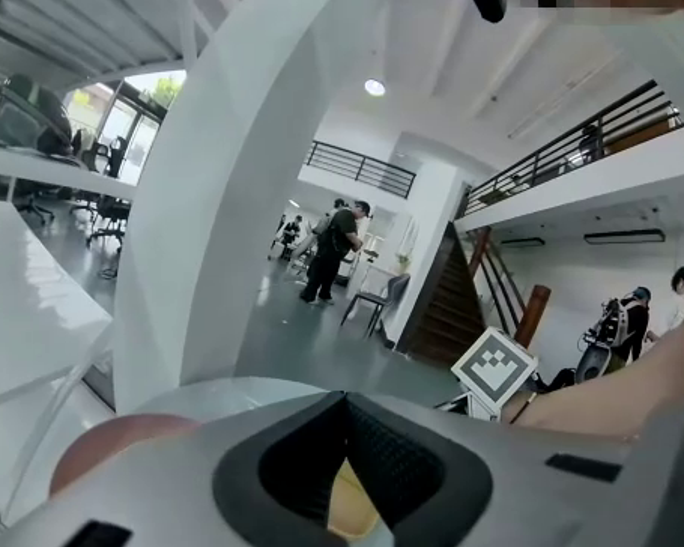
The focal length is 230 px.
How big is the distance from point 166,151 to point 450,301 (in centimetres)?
330.4

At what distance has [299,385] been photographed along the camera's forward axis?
1.652 feet

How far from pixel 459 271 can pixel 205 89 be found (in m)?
3.907

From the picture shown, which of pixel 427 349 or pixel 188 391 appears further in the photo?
pixel 427 349

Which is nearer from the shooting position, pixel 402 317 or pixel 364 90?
pixel 402 317

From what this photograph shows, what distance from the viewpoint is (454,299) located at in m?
3.055

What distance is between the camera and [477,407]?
0.191 metres

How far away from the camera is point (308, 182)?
5.470m

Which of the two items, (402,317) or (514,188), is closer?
(402,317)

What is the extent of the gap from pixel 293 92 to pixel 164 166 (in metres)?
0.270

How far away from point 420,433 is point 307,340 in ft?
6.331

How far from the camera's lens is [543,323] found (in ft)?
9.349

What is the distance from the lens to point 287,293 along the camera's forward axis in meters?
2.992

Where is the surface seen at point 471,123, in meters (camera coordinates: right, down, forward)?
(3.183, -3.745, 4.629)

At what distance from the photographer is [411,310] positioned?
2.229 meters

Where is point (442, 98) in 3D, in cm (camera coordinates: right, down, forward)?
(246.1, -435.2, 456.4)

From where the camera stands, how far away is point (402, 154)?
16.734 ft

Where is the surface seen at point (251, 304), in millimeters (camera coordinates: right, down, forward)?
(-237, 80, 571)

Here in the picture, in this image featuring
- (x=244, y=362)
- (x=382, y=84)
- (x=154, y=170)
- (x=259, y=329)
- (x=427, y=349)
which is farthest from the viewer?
(x=382, y=84)

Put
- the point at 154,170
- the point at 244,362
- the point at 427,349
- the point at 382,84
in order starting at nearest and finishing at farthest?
the point at 154,170
the point at 244,362
the point at 427,349
the point at 382,84

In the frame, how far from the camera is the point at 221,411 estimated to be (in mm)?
339

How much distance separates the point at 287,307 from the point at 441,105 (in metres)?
5.861

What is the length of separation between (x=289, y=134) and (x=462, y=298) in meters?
3.354
